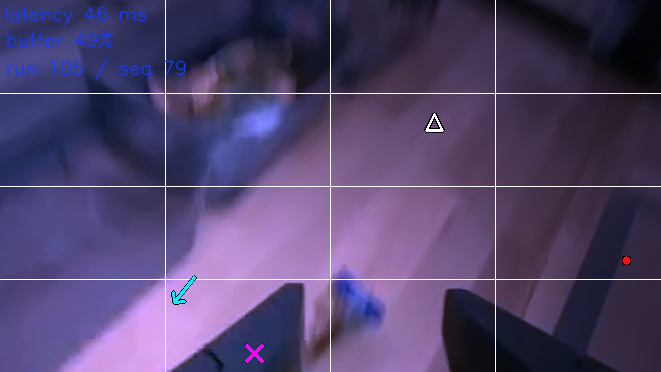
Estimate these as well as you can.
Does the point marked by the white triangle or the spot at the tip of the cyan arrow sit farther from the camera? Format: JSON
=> {"value": "point marked by the white triangle"}
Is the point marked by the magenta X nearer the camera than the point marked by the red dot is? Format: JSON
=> {"value": true}
